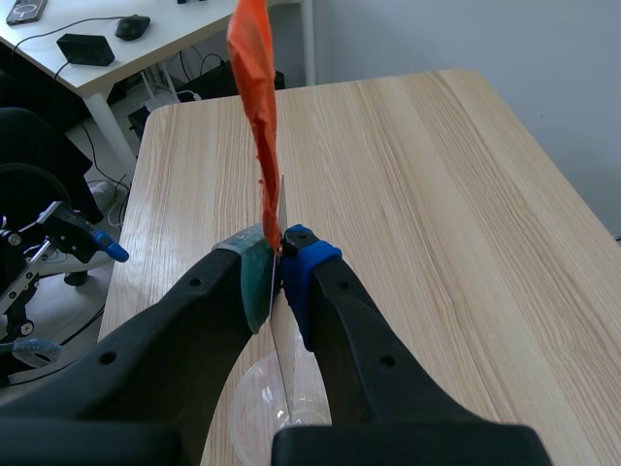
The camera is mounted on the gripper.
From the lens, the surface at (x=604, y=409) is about 13.2in away.
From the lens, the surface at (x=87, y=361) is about 2.4in away.
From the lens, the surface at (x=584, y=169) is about 34.6in away.
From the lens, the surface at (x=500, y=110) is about 24.4in away.
